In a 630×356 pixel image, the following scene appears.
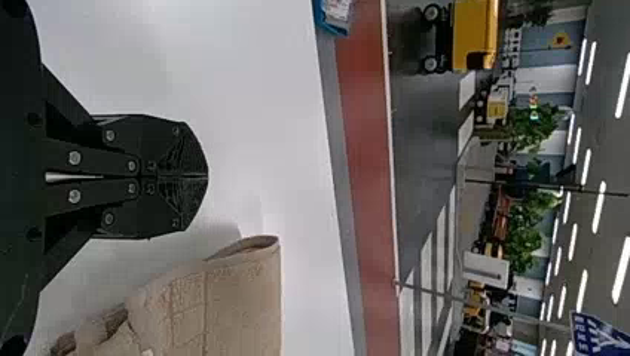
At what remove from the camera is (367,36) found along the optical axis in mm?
2507

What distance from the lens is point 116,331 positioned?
242mm

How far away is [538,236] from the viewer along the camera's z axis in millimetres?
10138

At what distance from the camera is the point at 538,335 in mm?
9738

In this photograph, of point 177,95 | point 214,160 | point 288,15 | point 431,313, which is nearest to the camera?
point 177,95

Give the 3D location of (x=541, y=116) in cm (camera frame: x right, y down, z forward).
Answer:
(564.1, -150.6, 794.0)

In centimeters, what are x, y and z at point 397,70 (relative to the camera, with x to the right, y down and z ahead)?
(80.1, -103.8, 312.7)

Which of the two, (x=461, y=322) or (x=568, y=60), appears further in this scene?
(x=568, y=60)

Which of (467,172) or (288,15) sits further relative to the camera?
(467,172)

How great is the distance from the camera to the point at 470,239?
8393 mm

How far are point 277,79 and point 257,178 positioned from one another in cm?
12.2

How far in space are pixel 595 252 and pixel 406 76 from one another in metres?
6.696

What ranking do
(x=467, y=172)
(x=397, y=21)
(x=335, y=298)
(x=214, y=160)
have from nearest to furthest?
1. (x=214, y=160)
2. (x=335, y=298)
3. (x=397, y=21)
4. (x=467, y=172)

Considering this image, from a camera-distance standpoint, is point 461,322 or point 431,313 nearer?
point 431,313

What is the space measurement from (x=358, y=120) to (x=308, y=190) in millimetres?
2143

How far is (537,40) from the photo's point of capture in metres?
11.383

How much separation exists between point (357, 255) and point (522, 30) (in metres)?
12.842

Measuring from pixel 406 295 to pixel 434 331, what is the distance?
7.634 feet

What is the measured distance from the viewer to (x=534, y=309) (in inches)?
417.33

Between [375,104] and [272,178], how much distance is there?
98.53 inches

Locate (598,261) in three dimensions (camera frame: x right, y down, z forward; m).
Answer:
(5.833, 1.760, 6.568)

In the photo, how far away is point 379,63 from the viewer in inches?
108.94

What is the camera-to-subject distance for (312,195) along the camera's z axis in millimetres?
474
